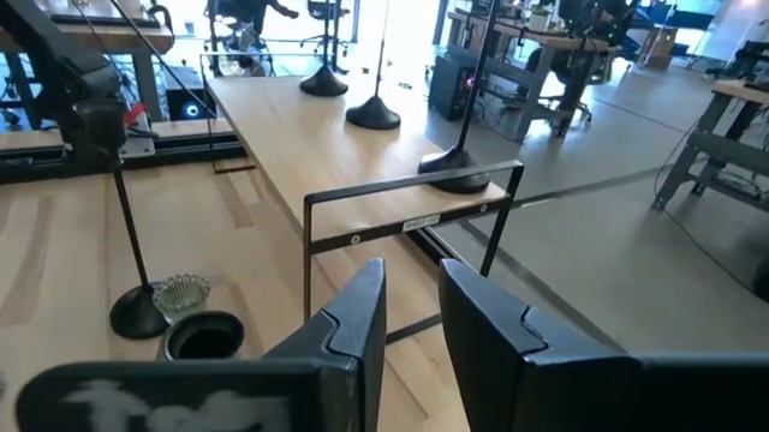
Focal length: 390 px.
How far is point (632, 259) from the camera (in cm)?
206.7
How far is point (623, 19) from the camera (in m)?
3.405
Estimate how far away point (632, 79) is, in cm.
498.4
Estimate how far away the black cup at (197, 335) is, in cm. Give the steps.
Actual size: about 3.2 cm
Edge pixels: (165, 336), (243, 334)
Size in pixels = sqrt((243 - 165)^2 + (336 - 334)^2) = 78 px
Distance = focal length * actual size / size in pixels = 390 * 3.2 / 78 = 16.0 cm
